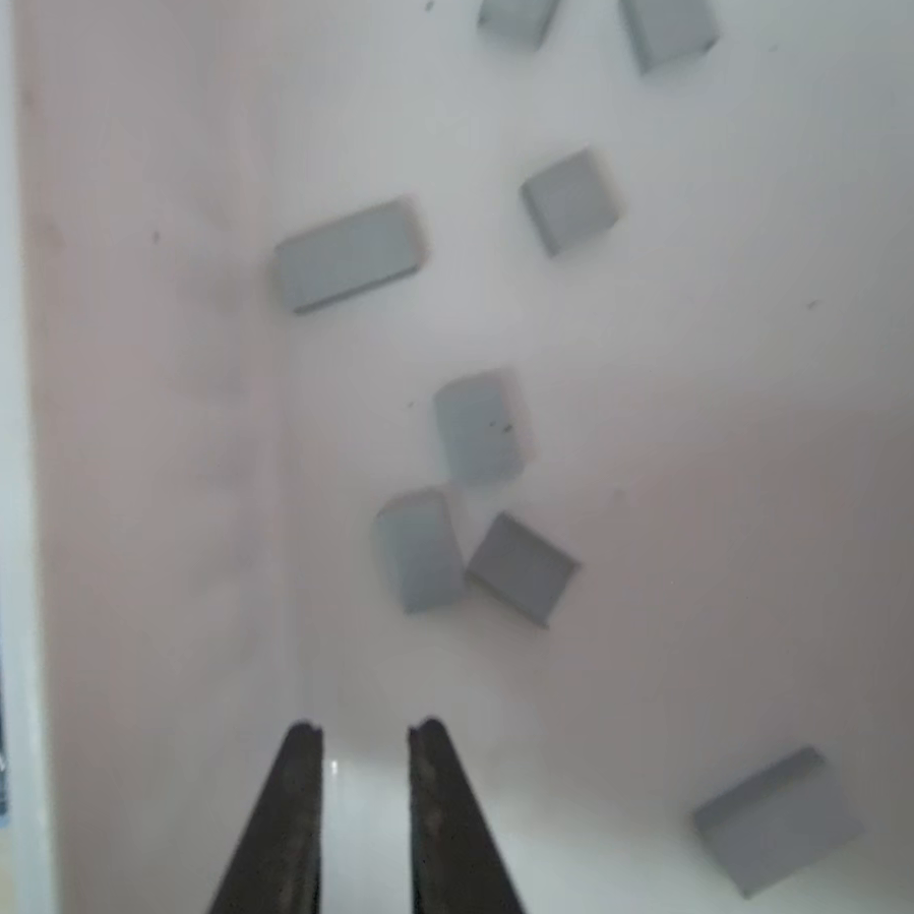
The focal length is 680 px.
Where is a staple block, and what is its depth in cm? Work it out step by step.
Position in the image: (780, 819)
Edges: (713, 857), (840, 788)
Size in the image = √((840 - 713)² + (857 - 788)²) = 145 px
Real size ≈ 2.6 cm
Distance from the camera = focal length × real size / size in the image = 680 × 2.6 / 145 = 12.2 cm
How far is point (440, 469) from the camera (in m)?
0.13
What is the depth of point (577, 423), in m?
0.13
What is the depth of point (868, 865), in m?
0.12
